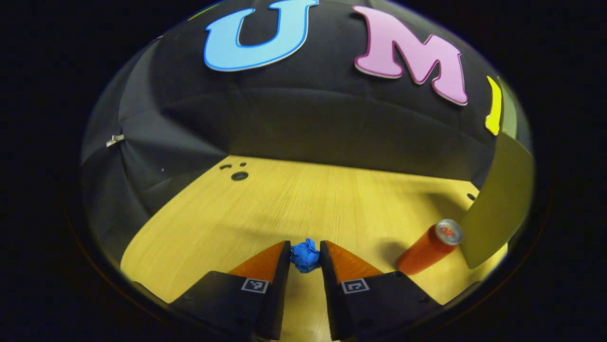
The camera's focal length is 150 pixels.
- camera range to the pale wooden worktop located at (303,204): 32.6 centimetres
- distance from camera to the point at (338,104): 32.5 centimetres
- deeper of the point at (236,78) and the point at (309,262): the point at (236,78)
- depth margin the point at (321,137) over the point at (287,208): 9.0 centimetres
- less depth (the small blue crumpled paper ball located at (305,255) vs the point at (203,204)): the small blue crumpled paper ball located at (305,255)
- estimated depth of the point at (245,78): 29.7 centimetres
